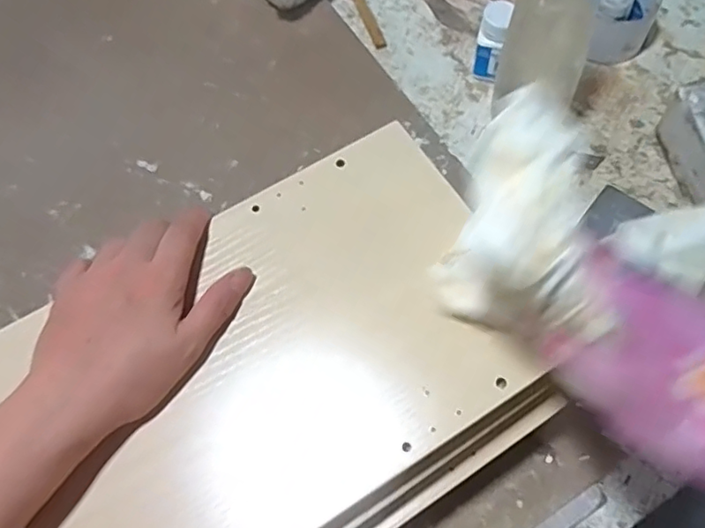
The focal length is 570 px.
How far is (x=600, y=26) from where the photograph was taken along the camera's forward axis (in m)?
0.583

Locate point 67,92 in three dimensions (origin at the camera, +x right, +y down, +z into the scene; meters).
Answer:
(-0.283, -0.172, 0.603)

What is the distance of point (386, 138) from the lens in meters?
0.397

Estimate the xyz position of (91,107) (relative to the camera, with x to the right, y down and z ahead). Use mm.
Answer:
(-257, -154, 594)

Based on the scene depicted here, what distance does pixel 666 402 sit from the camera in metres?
0.228

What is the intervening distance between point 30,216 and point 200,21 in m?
0.274

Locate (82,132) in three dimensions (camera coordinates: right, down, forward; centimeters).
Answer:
(-26.2, -12.8, 58.8)

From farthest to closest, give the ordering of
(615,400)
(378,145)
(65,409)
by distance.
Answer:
(378,145) → (65,409) → (615,400)

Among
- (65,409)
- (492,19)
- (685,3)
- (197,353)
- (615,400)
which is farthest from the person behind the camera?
(685,3)

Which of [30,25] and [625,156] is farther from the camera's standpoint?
[30,25]

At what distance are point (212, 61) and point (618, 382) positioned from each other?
0.527 m

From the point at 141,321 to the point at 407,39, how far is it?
46.5cm

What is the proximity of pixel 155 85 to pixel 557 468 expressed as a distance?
0.522 m

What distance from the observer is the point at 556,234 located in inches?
10.53

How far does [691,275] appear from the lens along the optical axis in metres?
0.391

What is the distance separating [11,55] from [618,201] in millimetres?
626

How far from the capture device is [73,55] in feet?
2.037

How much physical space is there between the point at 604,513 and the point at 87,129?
579 millimetres

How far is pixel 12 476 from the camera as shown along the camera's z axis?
0.279m

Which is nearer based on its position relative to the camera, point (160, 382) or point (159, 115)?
point (160, 382)

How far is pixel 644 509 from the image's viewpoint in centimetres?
41.7

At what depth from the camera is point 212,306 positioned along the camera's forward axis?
0.335 m

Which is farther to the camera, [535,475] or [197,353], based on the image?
[535,475]
